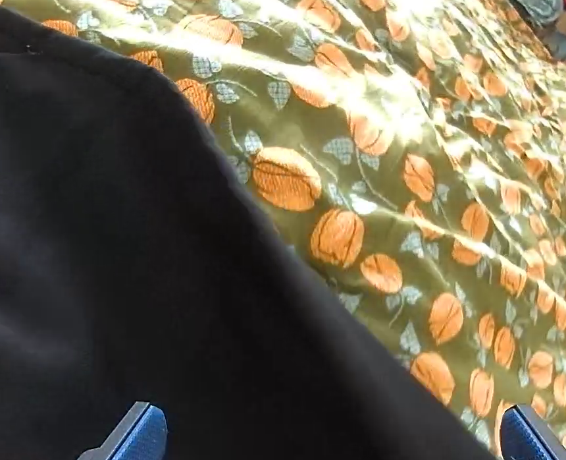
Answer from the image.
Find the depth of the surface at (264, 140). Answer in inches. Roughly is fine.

approx. 9 in

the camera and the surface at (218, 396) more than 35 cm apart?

no

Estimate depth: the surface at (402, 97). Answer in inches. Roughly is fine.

approx. 13 in

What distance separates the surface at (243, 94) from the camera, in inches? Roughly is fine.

approx. 9 in

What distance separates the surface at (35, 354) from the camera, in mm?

approx. 116 mm

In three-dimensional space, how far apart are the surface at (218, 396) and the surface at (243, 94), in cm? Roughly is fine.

approx. 16 cm

